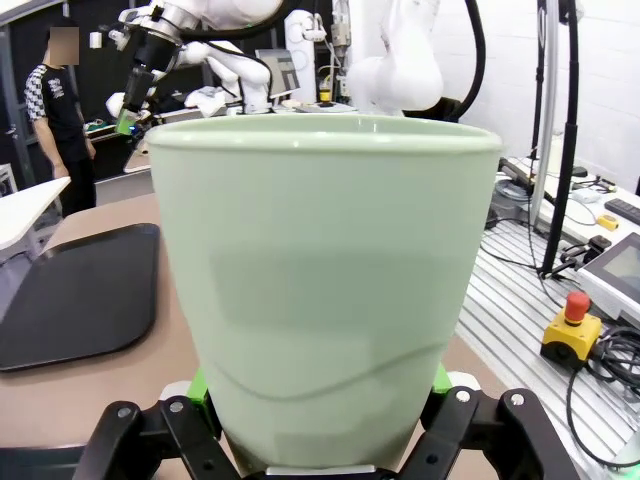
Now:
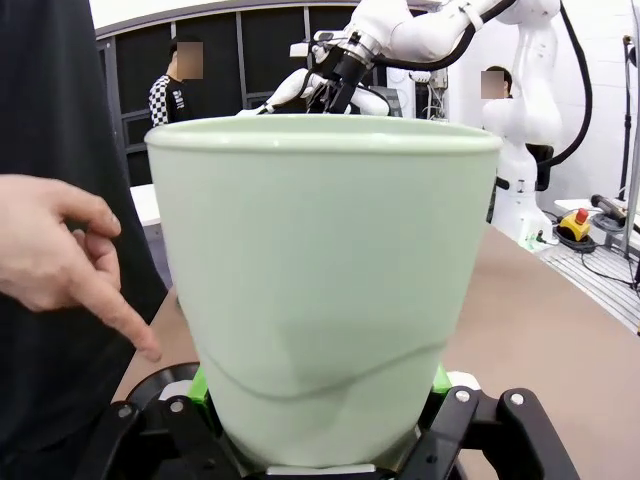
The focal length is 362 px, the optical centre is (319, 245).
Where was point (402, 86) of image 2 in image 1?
[301, 46]
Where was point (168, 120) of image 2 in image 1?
[46, 113]
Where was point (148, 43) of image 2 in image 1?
[40, 28]
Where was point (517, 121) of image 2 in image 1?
[384, 84]
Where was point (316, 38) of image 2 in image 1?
[122, 19]
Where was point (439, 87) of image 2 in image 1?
[341, 45]
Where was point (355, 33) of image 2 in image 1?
[157, 7]
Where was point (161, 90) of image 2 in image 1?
[37, 82]
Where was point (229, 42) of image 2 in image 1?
hidden
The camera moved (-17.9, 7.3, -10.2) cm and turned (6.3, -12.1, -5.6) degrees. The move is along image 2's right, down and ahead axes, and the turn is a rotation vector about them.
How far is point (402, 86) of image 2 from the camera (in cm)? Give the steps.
Same point in image 1: (301, 46)
Lens distortion: too large to triangulate
Depth: about 320.5 cm
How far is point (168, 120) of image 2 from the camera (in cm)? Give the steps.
Same point in image 1: (46, 113)
Lens distortion: too large to triangulate
Depth: about 191.6 cm
